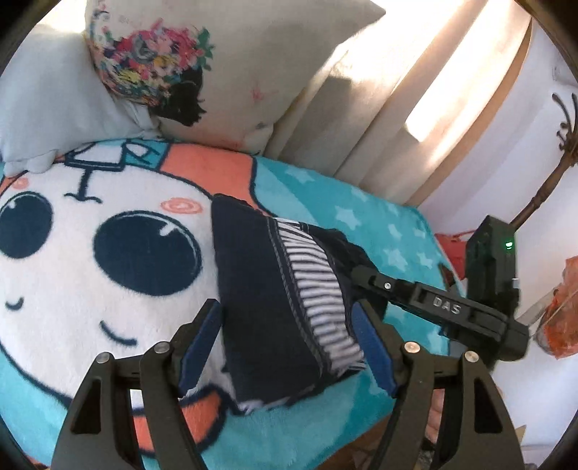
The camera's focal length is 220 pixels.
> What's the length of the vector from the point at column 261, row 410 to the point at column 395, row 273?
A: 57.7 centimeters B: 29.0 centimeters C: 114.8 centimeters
B
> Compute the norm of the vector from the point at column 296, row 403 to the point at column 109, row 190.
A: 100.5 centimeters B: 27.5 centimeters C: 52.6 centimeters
B
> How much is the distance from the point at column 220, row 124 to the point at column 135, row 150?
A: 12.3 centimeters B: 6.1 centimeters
A
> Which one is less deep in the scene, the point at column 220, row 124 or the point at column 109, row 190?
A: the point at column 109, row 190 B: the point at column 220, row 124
A
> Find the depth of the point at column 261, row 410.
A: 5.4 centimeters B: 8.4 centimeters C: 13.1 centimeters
C
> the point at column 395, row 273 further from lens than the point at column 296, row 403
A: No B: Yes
B
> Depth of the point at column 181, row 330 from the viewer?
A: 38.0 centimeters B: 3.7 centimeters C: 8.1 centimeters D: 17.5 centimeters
C
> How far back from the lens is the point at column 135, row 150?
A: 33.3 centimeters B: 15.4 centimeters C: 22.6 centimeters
C
